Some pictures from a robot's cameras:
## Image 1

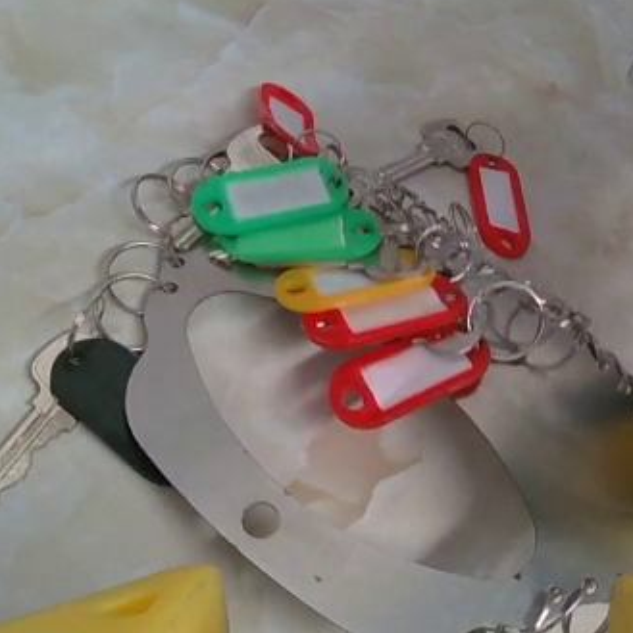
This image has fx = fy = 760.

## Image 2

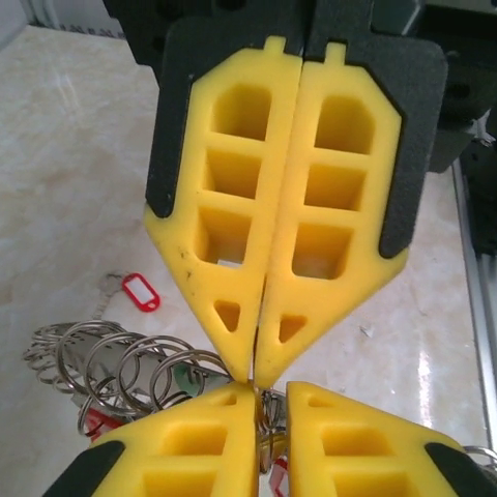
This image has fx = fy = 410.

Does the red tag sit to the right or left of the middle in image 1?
right
